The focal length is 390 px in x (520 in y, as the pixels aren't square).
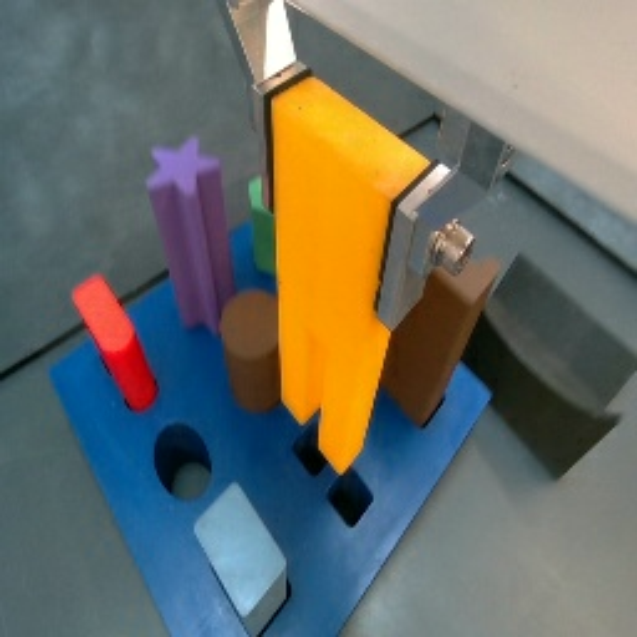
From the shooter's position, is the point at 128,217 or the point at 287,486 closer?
the point at 287,486

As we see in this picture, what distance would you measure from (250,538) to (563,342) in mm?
319

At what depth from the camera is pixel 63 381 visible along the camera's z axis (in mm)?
275

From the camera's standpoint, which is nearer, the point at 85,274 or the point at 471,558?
the point at 471,558

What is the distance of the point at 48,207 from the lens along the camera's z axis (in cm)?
33.4

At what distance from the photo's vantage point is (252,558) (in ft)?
0.58

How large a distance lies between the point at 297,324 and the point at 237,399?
0.10 m

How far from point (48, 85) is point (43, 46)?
0.02m

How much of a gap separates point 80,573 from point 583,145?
1.057ft

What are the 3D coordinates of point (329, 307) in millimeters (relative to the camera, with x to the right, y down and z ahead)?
(7, -4, 154)

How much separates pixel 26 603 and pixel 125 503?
9.4 centimetres

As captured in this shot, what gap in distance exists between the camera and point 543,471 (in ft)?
1.02

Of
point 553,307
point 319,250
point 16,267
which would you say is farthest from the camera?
point 553,307

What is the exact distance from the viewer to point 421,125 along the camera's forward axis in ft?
1.79

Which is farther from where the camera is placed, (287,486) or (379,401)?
(379,401)

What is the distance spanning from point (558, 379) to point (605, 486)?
2.85 inches

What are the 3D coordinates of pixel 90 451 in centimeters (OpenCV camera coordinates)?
(-14.3, 6.4, 25.1)

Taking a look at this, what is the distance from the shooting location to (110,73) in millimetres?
351

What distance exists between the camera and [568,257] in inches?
17.02

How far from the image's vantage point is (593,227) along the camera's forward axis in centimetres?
43.4

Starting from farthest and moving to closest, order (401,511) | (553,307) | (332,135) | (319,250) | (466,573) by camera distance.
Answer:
(553,307)
(466,573)
(401,511)
(319,250)
(332,135)

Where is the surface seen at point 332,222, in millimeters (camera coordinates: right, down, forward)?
(7, -25, 131)

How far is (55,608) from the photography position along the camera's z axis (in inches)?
9.99
